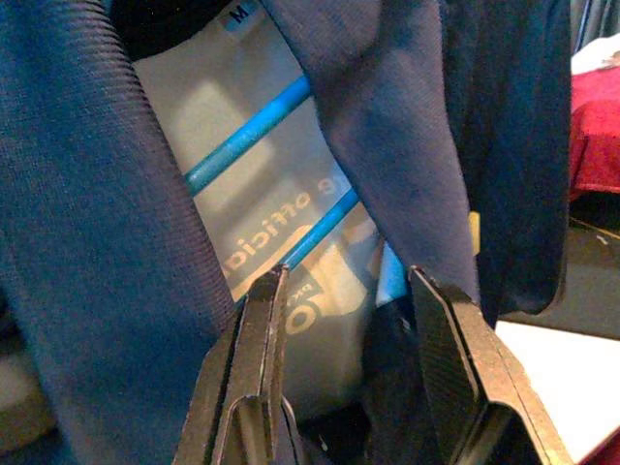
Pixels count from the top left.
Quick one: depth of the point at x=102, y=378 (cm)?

Approximately 11.2 centimetres

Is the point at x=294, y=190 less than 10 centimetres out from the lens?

Nope

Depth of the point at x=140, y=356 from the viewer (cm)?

Approximately 10.8 centimetres

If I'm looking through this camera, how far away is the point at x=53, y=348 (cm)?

Approximately 10.6 centimetres

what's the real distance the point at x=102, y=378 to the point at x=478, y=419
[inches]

Approximately 3.9 inches

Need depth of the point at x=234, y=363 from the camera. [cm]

Approximately 7.5 centimetres

